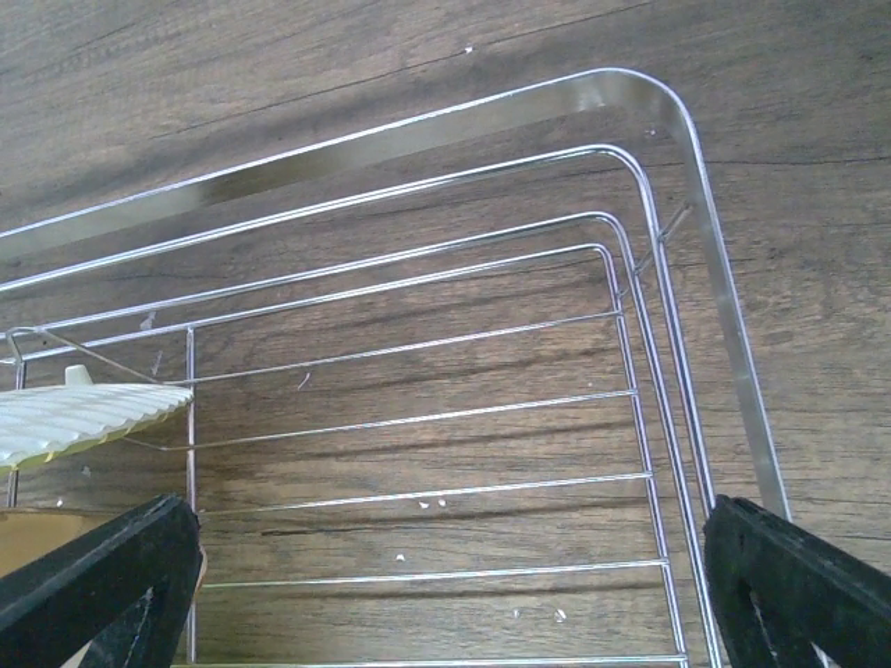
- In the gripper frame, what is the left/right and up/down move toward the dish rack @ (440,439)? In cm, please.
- Left: 0.4 cm; down: 7.4 cm.
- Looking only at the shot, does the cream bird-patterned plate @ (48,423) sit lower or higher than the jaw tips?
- Higher.
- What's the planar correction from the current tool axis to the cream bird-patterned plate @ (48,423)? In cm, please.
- Left: 12.3 cm; down: 2.3 cm.
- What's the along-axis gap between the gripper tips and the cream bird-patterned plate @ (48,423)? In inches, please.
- 2.5 in.
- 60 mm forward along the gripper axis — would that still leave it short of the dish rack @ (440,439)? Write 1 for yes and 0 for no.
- 1
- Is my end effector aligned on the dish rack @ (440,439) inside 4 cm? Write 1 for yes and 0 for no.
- 0
